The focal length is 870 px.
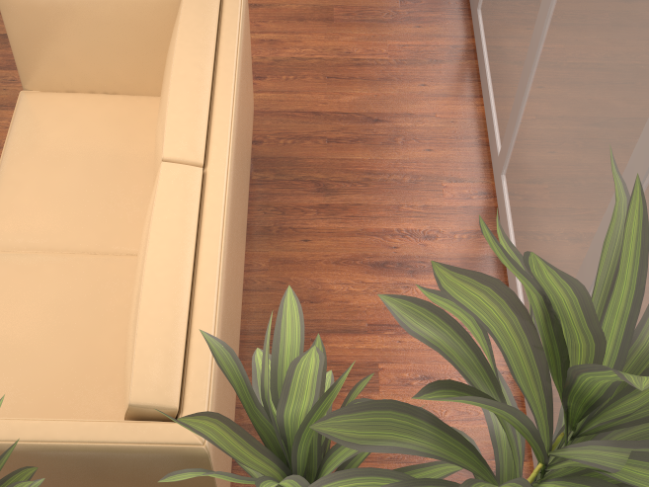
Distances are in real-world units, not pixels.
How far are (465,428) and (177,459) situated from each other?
123 cm

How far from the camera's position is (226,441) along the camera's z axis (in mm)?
1393

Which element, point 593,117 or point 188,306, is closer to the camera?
point 188,306

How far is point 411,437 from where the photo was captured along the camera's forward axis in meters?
1.07

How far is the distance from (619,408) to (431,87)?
3.15 meters

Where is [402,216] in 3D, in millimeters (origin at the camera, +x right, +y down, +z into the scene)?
(311, -103, 3528)

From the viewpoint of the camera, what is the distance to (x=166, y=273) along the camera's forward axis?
7.50 ft

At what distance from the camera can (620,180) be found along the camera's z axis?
101 centimetres

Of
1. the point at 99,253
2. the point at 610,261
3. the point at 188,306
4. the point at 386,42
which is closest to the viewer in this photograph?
the point at 610,261

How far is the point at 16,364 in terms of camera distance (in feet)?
8.40

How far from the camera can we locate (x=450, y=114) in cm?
390

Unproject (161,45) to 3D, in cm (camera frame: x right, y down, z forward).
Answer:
(-58, -70, 321)

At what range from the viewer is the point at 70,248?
287cm

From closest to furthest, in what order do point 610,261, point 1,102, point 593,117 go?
point 610,261 < point 593,117 < point 1,102

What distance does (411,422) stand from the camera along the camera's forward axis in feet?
3.53

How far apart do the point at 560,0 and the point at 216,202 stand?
1.25 metres

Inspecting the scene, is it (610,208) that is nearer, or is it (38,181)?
(610,208)

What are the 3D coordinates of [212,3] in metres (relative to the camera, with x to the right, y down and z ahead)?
(-0.37, -0.79, 3.00)

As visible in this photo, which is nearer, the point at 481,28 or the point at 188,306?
the point at 188,306

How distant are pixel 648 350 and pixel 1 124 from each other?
3301 mm

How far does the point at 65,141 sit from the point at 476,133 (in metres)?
1.72

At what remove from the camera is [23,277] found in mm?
2772

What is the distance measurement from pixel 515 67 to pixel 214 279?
1.64 meters
